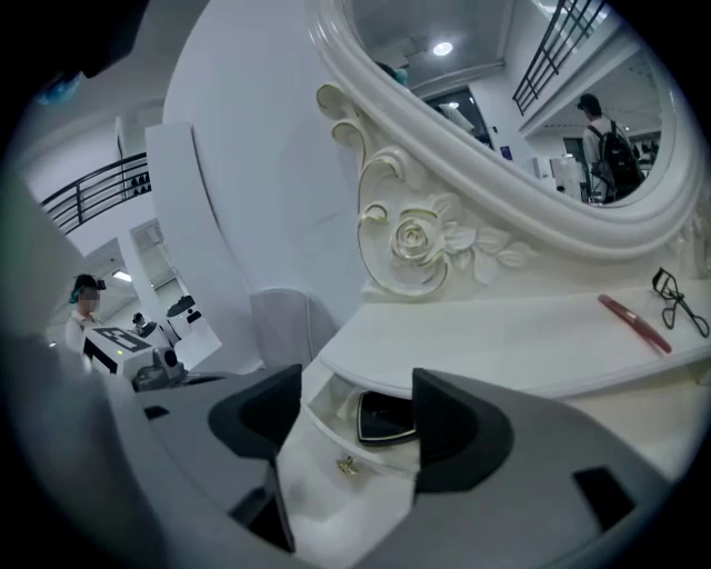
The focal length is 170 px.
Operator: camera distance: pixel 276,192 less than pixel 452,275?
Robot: No.
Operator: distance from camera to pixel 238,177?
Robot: Roughly 39.7 centimeters.
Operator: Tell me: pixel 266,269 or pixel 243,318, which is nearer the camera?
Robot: Pixel 266,269.
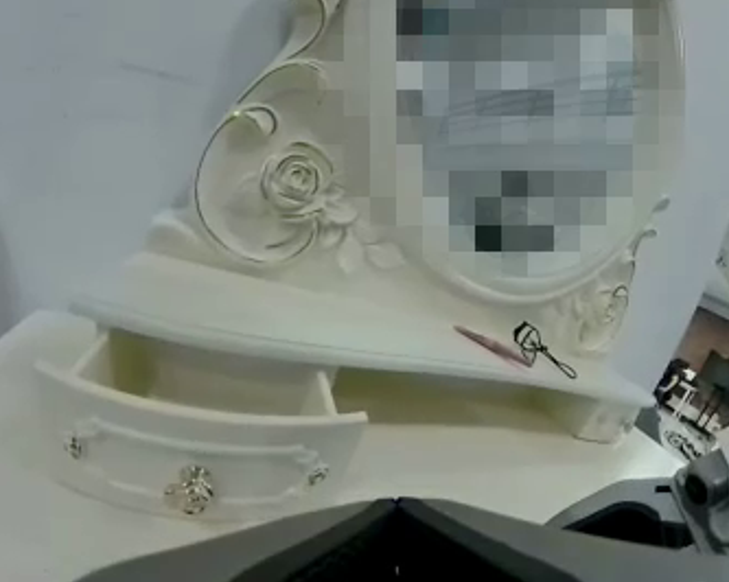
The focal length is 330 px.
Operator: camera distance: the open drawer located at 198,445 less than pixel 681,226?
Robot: Yes.
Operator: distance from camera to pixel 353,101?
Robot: Roughly 28.3 centimeters.
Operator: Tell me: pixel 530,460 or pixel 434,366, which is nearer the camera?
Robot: Pixel 434,366.
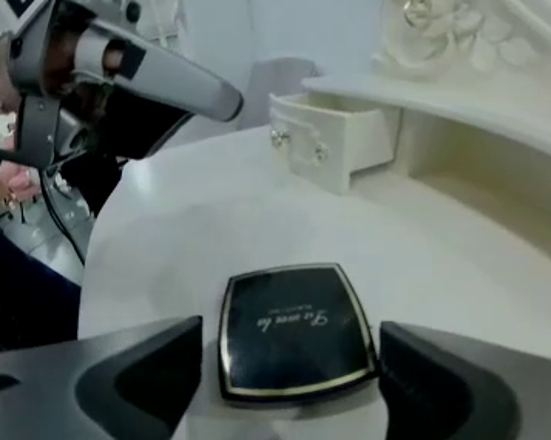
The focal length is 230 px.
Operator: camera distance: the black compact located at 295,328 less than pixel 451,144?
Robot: Yes.
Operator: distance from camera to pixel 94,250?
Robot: Roughly 19.6 centimeters.
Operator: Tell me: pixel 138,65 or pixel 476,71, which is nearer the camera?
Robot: Pixel 138,65.
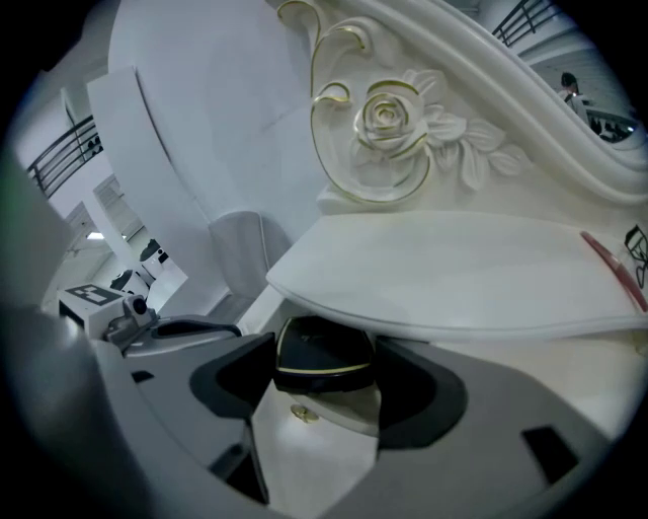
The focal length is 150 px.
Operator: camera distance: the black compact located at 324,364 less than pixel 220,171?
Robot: Yes.
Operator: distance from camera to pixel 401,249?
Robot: Roughly 12.2 centimeters.
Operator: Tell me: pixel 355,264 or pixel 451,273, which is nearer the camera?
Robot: Pixel 451,273.
